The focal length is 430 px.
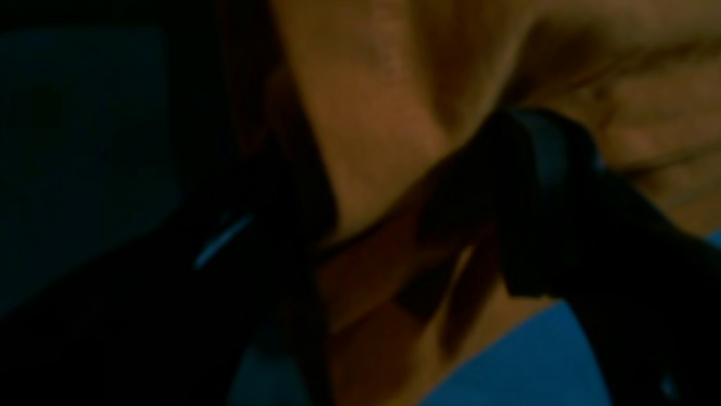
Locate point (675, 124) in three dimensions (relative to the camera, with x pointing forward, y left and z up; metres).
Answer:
(0.128, -0.104, 0.026)

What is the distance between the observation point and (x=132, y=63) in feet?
0.320

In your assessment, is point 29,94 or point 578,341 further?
point 578,341

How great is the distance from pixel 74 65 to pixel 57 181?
2.4cm

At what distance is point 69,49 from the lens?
0.310ft

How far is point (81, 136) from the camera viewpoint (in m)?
0.099

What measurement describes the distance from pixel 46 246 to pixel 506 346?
4.96 inches

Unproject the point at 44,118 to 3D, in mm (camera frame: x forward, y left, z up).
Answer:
(96, 63, 17)

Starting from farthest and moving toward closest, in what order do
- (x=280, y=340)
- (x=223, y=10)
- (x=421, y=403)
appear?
(x=421, y=403) → (x=280, y=340) → (x=223, y=10)

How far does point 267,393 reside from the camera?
0.121m

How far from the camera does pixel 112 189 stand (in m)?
0.102

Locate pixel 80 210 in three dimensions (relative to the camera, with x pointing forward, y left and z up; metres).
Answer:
(0.102, 0.058, -0.001)

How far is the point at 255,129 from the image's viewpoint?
0.317 feet

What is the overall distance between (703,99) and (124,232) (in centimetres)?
17.4

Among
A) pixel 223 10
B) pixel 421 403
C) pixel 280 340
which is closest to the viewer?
pixel 223 10

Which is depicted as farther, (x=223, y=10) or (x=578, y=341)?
(x=578, y=341)

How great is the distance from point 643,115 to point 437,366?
0.330 feet

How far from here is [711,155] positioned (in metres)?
0.136

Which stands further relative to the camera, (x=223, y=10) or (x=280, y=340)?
(x=280, y=340)

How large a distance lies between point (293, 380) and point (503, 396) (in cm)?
7.4

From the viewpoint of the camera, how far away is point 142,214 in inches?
4.14

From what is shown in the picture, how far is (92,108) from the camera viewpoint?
0.321 ft
